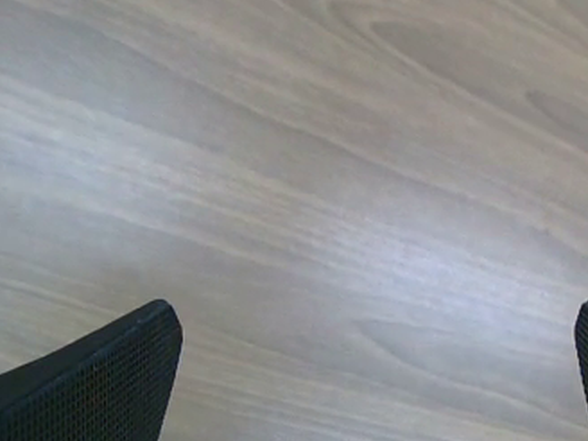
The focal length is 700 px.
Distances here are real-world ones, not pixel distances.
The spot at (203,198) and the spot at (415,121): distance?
Approximately 11.4 cm
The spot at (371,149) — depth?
Approximately 35.2 cm
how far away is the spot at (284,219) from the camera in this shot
Approximately 34.0 cm
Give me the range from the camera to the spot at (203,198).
Approximately 33.2 cm
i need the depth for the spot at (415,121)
Approximately 35.8 cm
